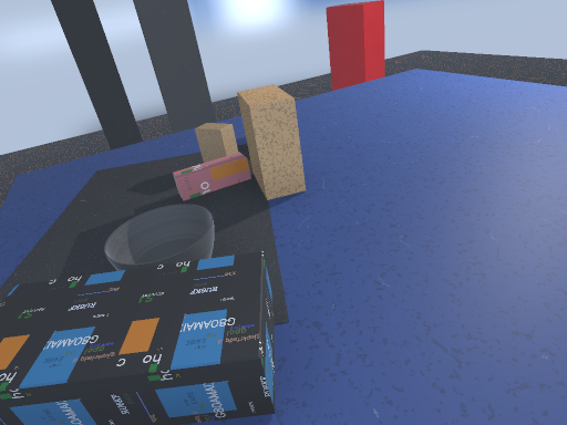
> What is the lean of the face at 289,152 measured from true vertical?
About 0°.
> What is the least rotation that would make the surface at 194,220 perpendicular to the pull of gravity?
About 74°.
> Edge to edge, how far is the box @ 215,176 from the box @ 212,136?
About 2 cm.
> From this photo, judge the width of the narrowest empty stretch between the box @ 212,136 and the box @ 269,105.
About 4 cm.
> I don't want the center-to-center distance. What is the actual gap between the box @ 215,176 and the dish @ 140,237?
About 8 cm.
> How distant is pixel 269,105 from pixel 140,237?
About 16 cm.
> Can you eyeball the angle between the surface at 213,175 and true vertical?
About 1°.
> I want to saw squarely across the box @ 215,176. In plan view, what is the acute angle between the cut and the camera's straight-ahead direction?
About 26°.
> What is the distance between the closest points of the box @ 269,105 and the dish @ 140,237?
About 8 cm.
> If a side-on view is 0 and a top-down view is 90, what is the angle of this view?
About 30°.
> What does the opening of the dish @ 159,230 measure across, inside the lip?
About 8 cm.
